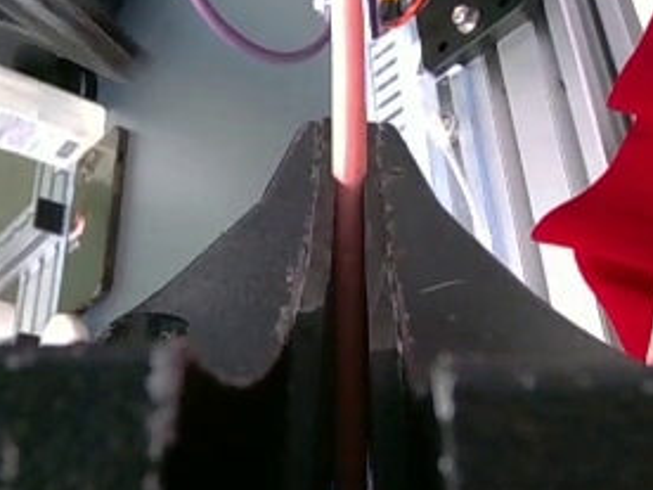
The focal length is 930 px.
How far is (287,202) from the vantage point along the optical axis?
0.119 metres

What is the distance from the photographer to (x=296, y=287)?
0.092 m

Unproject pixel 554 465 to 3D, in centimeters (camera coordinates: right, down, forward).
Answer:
(0.9, 0.8, 3.7)

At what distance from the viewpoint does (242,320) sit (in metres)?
0.083

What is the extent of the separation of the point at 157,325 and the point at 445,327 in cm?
2.5

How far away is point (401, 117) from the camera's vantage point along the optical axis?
49.5 cm

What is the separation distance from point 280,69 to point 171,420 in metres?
0.630

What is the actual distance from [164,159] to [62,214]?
15.7 centimetres

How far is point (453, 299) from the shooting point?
3.54 inches

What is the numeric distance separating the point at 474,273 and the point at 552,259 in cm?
30.4

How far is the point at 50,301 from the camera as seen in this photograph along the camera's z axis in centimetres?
82.8

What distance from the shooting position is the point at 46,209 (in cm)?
88.6

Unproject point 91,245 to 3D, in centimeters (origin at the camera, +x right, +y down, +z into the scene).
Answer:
(-20.1, -0.2, 80.4)

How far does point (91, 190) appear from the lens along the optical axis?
2.741ft

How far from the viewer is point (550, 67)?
1.391 feet

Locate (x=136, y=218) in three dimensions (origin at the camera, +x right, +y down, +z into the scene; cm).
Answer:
(-15.6, -2.3, 77.0)
